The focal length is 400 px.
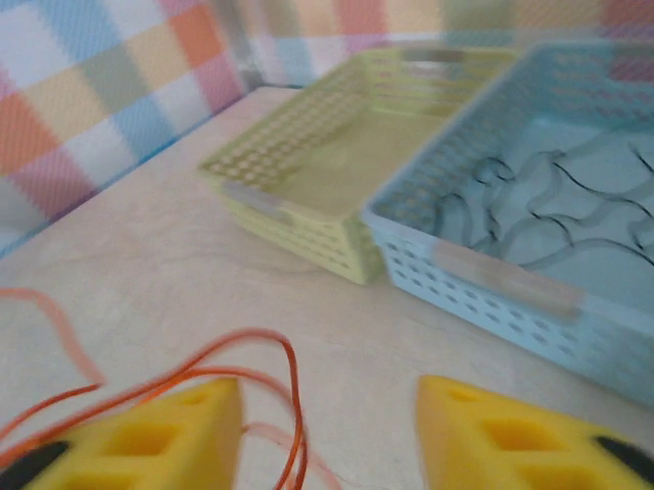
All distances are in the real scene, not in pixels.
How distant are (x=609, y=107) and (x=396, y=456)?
37.1cm

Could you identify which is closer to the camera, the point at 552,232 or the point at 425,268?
the point at 425,268

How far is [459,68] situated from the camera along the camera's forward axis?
44.6 cm

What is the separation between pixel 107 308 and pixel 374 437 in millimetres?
310

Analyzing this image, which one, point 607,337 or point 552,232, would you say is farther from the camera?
point 552,232

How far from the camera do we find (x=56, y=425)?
1.061 feet

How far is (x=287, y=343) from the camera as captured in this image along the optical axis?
1.043 ft

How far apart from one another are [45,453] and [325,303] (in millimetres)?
280

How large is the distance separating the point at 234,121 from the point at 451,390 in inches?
26.86

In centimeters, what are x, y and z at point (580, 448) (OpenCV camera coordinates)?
(3.9, 3.1, 6.0)

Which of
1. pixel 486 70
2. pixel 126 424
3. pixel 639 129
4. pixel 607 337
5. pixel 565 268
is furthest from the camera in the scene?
pixel 486 70

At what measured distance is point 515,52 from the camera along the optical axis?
0.39m

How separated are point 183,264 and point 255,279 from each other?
0.330 ft

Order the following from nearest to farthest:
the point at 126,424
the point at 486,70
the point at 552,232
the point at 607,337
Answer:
the point at 126,424, the point at 607,337, the point at 552,232, the point at 486,70

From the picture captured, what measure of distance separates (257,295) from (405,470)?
0.19 meters

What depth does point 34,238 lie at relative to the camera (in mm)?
583

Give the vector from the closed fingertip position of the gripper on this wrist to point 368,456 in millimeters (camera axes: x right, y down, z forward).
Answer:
(26, 92, 148)

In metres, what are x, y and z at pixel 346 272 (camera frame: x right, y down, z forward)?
(0.021, 0.021, 0.337)

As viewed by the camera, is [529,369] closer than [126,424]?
No

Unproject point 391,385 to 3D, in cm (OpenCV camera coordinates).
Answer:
(4.7, 9.3, 26.9)

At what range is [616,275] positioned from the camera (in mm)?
275

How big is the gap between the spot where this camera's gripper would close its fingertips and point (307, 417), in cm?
19.4

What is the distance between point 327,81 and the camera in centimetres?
49.2

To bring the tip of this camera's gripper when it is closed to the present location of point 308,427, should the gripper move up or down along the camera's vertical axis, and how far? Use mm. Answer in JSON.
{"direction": "down", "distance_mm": 84}

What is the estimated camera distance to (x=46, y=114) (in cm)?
60.3

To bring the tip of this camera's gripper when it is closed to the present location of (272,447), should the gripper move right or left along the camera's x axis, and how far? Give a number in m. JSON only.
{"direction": "left", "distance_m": 0.034}

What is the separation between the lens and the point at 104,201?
23.84 inches
